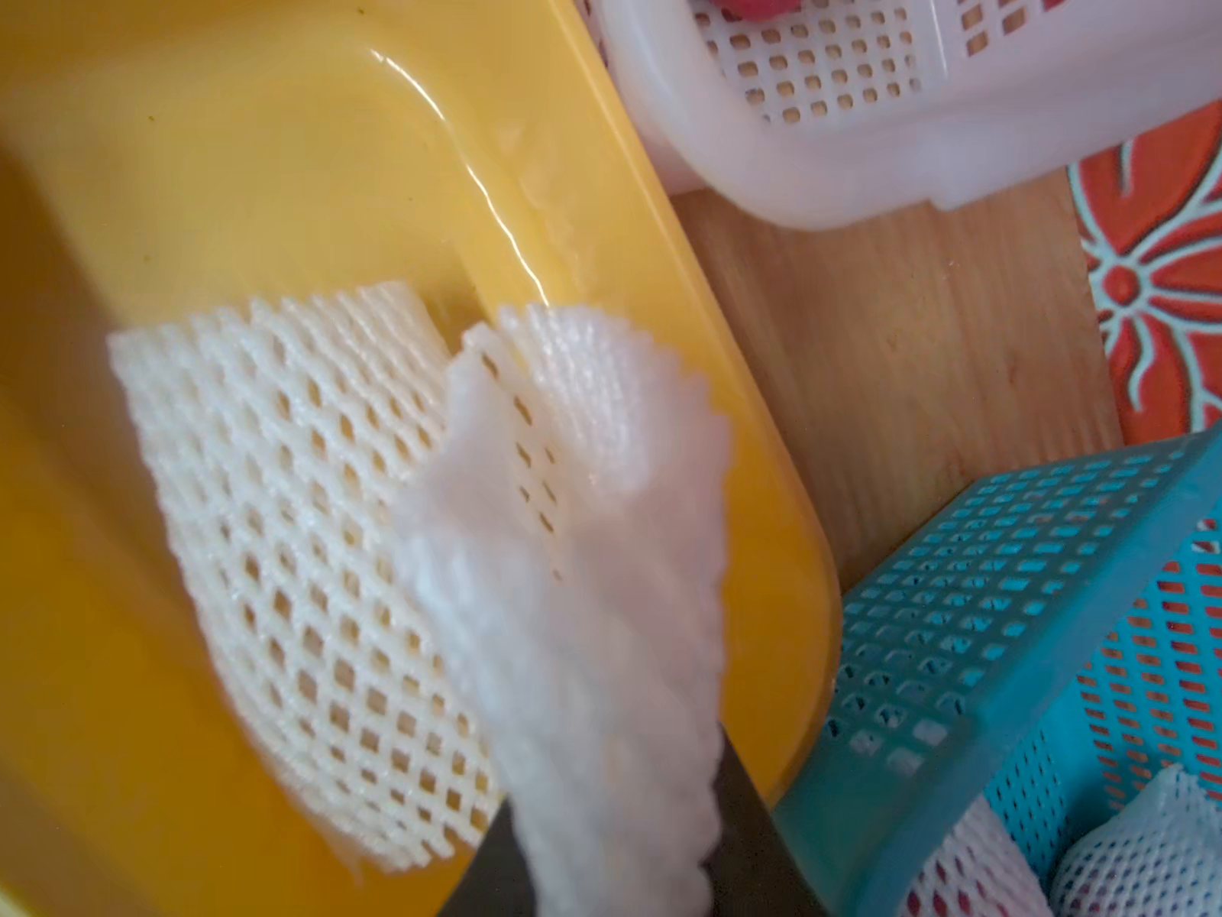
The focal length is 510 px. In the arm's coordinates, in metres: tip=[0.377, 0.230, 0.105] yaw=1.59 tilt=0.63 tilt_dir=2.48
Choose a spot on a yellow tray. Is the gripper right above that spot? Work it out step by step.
Yellow tray: pixel (153, 198)
Where the gripper would land: (526, 608)
Gap right in the picture ≈ -0.098 m
Gap up in the picture ≈ 0.110 m
Picture right, in the arm's axes = (cos(yaw), sin(yaw)) = (cos(1.59), sin(1.59)) = (-0.019, 1.000)
Picture up, in the arm's axes = (-sin(yaw), cos(yaw)) = (-1.000, -0.019)
Move = gap right × picture right + gap up × picture up = -0.098 × (-0.019, 1.000) + 0.110 × (-1.000, -0.019) = (-0.108, -0.100) m
New position = tip + move = (0.377, 0.230) + (-0.108, -0.100) = (0.269, 0.130) m
Distance to move = √((-0.108)² + (-0.100)²) = 0.147 m
Lined up (within 0.02 m)? 0.147 ≥ 0.02, so no
